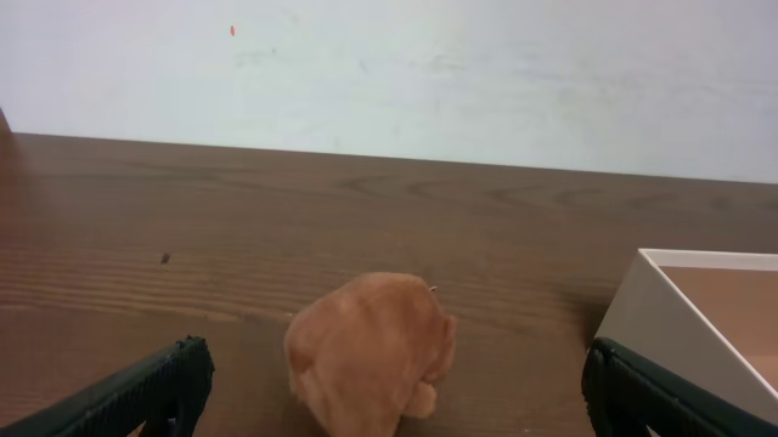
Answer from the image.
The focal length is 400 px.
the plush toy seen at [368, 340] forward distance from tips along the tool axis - 9.2 centimetres.
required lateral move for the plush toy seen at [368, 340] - Left.
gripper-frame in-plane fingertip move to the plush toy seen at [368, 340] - Left 1.1 centimetres, then down 8.1 centimetres.
